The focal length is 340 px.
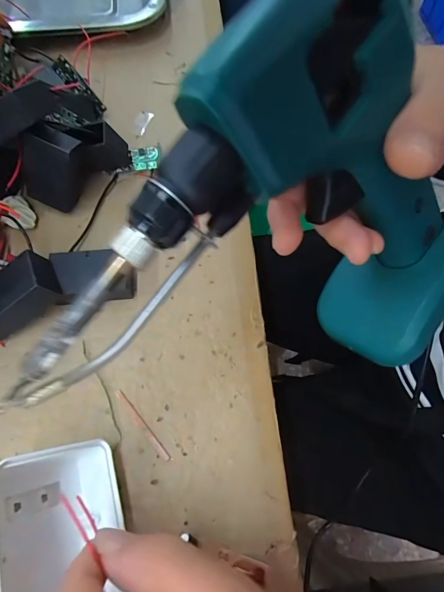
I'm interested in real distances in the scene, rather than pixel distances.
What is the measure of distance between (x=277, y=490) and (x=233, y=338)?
0.085m

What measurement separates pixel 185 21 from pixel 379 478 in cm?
48.3

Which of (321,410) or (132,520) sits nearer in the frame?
(132,520)

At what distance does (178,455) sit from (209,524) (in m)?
0.036

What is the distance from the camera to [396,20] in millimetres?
121

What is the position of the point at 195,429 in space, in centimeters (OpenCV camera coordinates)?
(-1.5, 7.4, 19.0)

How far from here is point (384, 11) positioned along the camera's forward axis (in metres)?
0.116

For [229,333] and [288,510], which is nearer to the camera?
[288,510]

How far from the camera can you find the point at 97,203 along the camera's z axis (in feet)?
0.815

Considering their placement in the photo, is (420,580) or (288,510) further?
(420,580)

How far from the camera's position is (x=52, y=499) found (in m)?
0.165

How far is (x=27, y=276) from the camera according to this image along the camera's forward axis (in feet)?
0.610

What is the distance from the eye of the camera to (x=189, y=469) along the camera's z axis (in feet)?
0.598

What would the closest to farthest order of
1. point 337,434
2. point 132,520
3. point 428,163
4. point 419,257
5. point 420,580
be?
point 428,163 → point 132,520 → point 419,257 → point 337,434 → point 420,580

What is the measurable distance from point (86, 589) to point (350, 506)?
0.324m

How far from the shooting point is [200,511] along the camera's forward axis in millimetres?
174

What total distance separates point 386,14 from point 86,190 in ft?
0.675

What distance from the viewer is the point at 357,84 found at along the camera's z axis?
0.397ft

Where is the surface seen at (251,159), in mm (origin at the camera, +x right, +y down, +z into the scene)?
(9, -42, 106)

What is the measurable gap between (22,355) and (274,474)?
16.1 cm

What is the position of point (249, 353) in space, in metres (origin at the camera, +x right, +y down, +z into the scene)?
(0.017, 0.035, 0.208)

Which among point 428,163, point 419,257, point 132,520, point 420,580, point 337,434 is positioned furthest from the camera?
point 420,580

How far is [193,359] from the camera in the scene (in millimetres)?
206
